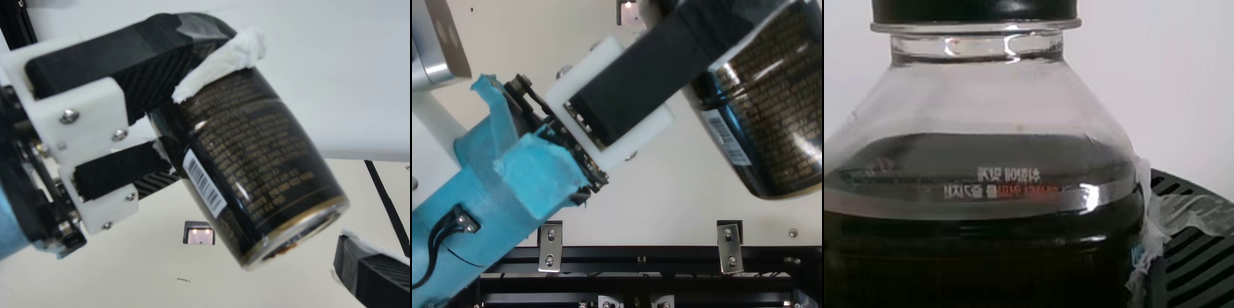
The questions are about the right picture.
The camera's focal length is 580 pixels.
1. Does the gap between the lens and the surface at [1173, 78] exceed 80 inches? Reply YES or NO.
NO.
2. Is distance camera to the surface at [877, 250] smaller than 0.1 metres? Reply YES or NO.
YES.
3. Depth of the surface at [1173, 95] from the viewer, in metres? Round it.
1.01 metres.
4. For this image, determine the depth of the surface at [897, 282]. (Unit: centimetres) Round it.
9 centimetres.
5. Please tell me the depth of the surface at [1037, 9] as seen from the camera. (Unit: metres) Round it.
0.10 metres.
